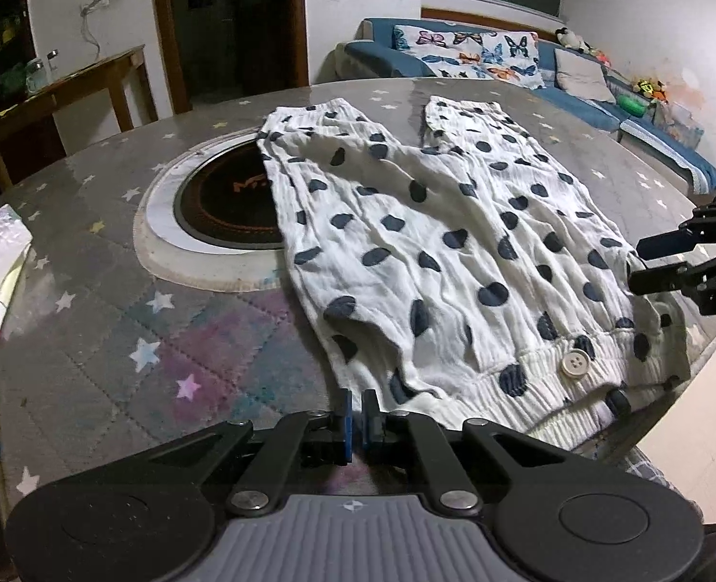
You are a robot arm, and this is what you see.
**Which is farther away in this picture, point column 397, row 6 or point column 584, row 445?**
point column 397, row 6

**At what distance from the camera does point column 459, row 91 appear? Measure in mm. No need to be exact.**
591 mm

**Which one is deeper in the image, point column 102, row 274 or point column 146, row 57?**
point column 146, row 57

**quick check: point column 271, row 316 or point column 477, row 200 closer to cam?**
point column 271, row 316

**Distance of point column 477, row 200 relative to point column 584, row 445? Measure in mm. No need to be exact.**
190 mm

